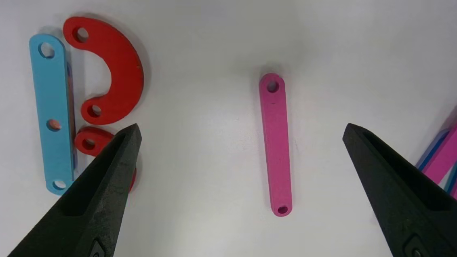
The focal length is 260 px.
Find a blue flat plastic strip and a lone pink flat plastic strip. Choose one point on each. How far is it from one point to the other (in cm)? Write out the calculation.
Blue flat plastic strip: at (52, 113), depth ≈ 18.0 cm
Lone pink flat plastic strip: at (276, 145), depth ≈ 20.9 cm
Offset across the image ≈ 16.3 cm
Depth offset = 20.9 - 18.0 = 2.9 cm
Total distance = √(offset across the image² + depth offset²) = √(16.3² + 2.9²) = 16.6 cm
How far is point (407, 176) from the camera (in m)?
0.09
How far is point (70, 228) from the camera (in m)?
0.07
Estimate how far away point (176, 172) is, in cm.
21.9
